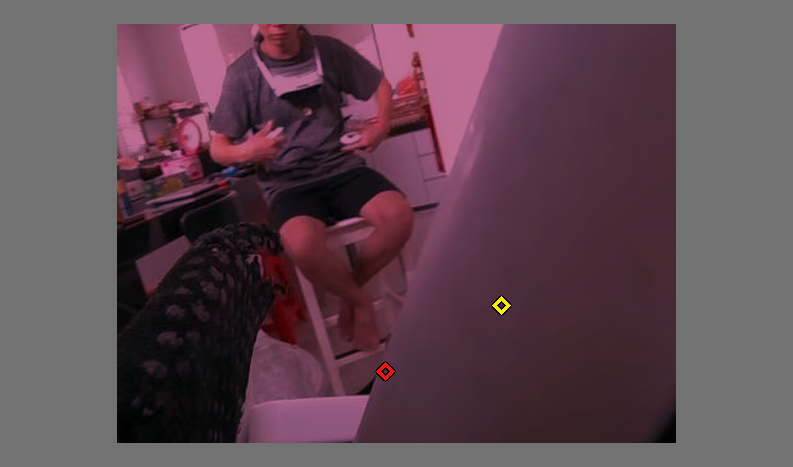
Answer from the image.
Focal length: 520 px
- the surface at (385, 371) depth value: 6.5 cm.
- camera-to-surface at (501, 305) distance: 5.5 cm.
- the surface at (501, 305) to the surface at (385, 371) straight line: 1.9 cm.
